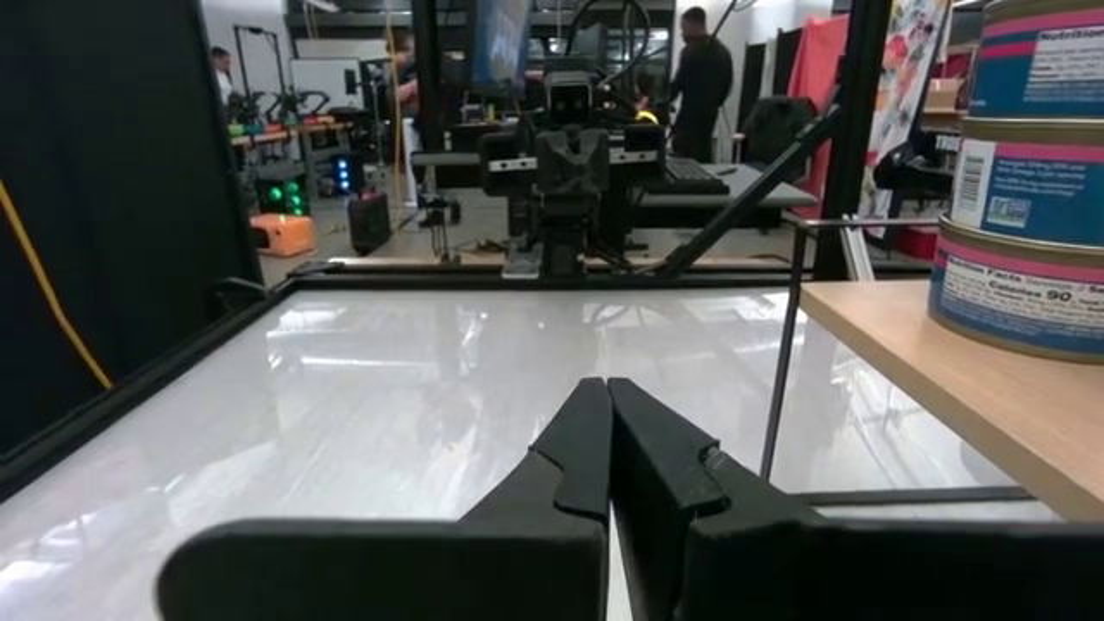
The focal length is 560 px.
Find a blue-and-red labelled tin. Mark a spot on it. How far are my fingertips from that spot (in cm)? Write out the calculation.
Where the fingertips would meet: at (608, 413), depth ≈ 11.0 cm
Blue-and-red labelled tin: at (1018, 290), depth ≈ 21.0 cm
Forward = object depth - fingertip depth = 21.0 - 11.0 = 10.0 cm
Right of the fingertips ≈ 16.6 cm
Down from the fingertips ≈ -2.9 cm
Total distance = sqrt(forward^2 + right^2 + down^2) = sqrt(10.0^2 + 16.6^2 + (-2.9)^2) = 19.6 cm
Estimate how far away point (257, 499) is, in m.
0.386
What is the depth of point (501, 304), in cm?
74.3
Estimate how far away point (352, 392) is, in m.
0.527
